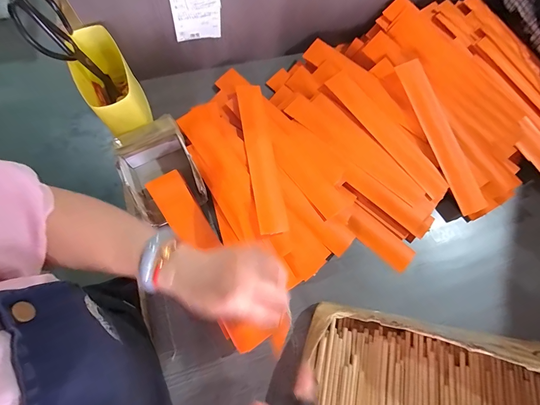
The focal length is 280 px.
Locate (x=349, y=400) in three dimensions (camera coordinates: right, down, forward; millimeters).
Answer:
(100, 249, 352)

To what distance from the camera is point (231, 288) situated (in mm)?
264

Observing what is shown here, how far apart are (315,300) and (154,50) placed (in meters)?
0.503

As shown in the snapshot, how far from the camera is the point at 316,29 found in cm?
54.7

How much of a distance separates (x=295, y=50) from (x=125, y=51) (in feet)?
1.052

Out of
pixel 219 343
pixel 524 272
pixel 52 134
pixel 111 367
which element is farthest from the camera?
pixel 52 134

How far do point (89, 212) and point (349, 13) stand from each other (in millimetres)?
555

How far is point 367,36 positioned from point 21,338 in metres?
0.643

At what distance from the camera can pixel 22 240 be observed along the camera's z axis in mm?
257

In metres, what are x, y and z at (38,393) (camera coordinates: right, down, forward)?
(-0.150, 0.125, 0.187)

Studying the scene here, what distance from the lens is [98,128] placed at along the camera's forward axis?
1.239 meters

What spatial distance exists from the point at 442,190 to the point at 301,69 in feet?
1.087

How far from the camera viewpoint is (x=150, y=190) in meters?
0.447

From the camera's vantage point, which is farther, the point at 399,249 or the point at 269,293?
the point at 399,249

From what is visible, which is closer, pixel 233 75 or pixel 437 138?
pixel 437 138

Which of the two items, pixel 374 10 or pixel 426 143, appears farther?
pixel 374 10

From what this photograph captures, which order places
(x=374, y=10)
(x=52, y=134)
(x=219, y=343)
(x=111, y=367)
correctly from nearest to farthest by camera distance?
(x=111, y=367) → (x=219, y=343) → (x=374, y=10) → (x=52, y=134)

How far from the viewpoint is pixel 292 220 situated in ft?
1.453

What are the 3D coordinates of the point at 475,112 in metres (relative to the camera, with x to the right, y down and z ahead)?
(0.353, -0.154, 0.477)

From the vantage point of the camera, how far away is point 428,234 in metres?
0.481

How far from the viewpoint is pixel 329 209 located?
0.452 metres

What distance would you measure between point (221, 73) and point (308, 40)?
18.8 centimetres

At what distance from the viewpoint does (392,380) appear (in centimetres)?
35.5
